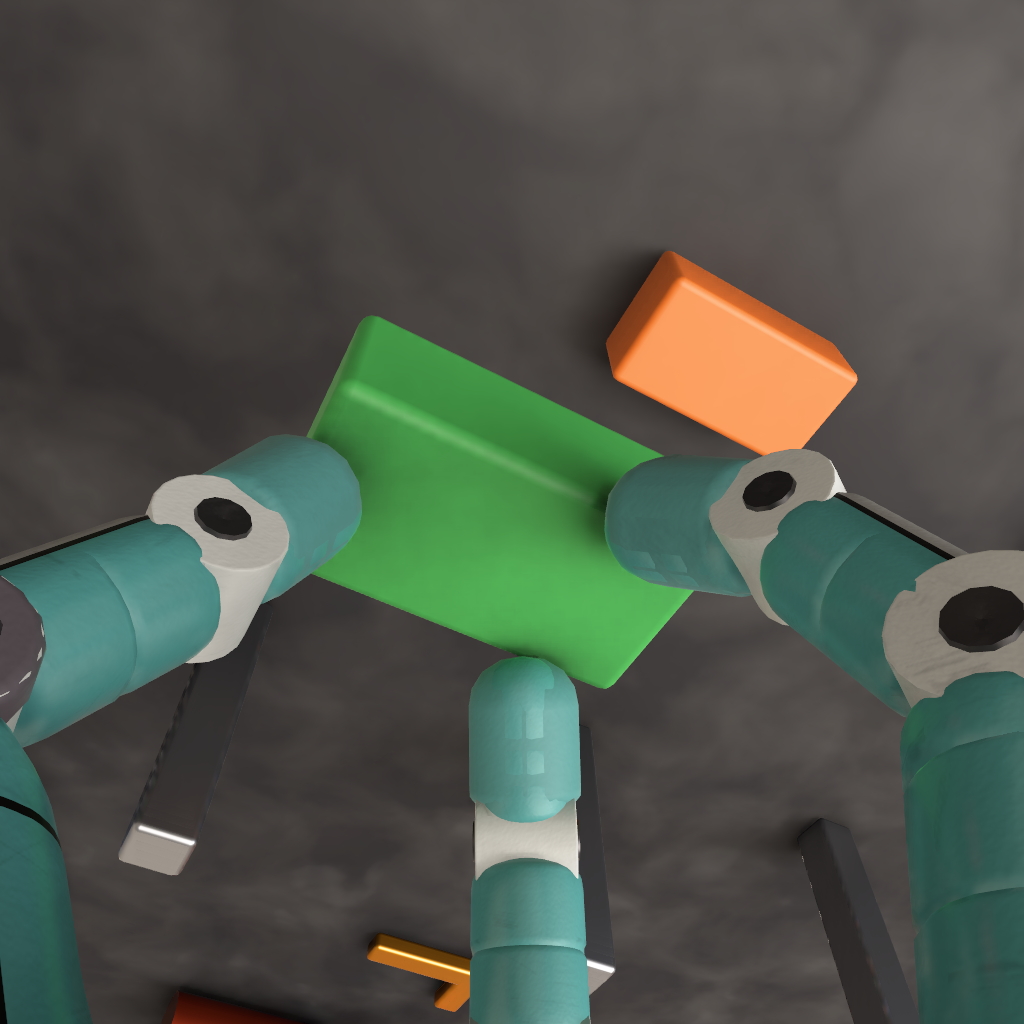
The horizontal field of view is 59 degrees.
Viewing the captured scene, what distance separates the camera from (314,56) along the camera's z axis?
7.96 inches

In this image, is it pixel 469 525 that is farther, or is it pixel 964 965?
pixel 469 525

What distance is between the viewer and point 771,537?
3.46 inches

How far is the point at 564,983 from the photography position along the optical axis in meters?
0.110

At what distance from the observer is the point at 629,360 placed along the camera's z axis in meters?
0.220

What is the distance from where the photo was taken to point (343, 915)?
0.389 metres

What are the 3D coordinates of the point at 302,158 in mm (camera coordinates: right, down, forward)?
(-50, -84, 214)

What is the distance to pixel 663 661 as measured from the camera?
307mm

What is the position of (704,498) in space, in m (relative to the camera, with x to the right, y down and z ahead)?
(0.021, -0.001, 0.097)

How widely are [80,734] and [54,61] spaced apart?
225 mm

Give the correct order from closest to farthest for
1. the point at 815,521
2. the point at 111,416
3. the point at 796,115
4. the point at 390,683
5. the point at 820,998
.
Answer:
the point at 815,521 < the point at 796,115 < the point at 111,416 < the point at 390,683 < the point at 820,998

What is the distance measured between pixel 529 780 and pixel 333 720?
216 millimetres

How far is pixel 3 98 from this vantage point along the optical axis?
8.14 inches

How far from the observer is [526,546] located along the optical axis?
0.118 meters

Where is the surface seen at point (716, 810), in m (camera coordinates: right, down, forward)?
(0.080, 0.116, 0.351)

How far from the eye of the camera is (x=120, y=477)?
264 mm

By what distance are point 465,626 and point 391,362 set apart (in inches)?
1.50

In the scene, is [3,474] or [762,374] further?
[3,474]

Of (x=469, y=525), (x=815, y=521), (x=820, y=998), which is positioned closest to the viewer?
(x=815, y=521)

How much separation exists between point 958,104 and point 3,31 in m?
0.216

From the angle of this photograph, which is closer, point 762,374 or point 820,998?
point 762,374

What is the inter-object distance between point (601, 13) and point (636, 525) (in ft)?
0.477

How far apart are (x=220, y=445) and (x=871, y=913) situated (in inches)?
10.83
